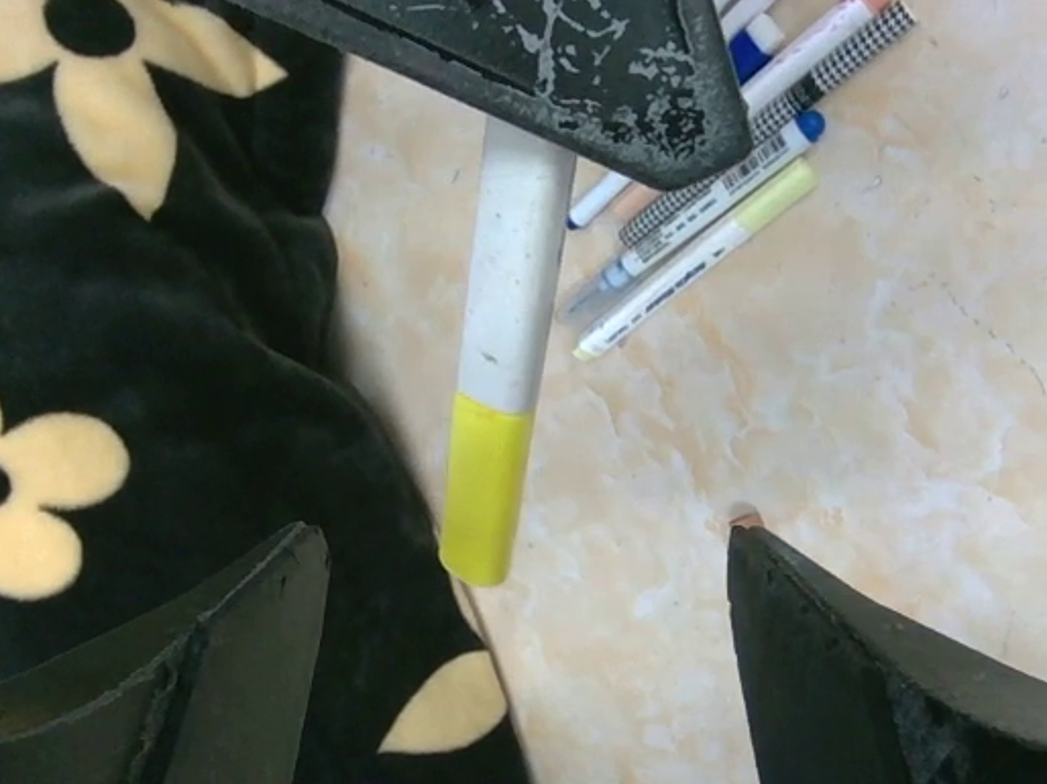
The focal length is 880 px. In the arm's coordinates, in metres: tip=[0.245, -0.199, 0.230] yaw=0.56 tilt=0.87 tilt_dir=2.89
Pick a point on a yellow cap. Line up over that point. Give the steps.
Yellow cap: at (489, 432)
Where the gripper would land: (525, 555)
Offset right in the picture ≈ 0.006 m (as if seen from straight overhead; perspective puts the point's pixel left of the landing spot)
Offset up in the picture ≈ 0.026 m
Picture right, in the arm's axes = (cos(yaw), sin(yaw)) = (cos(0.56), sin(0.56)) = (0.847, 0.531)
Picture up, in the arm's axes = (-sin(yaw), cos(yaw)) = (-0.531, 0.847)
Move = offset right × picture right + offset up × picture up = 0.006 × (0.847, 0.531) + 0.026 × (-0.531, 0.847) = (-0.009, 0.025) m
Goal = tip + move = (0.245, -0.199) + (-0.009, 0.025) = (0.236, -0.174) m
Length of the move = √((-0.009)² + 0.025²) = 0.027 m
Lined up before moving (within 0.02 m)? 0.027 ≥ 0.02, so no
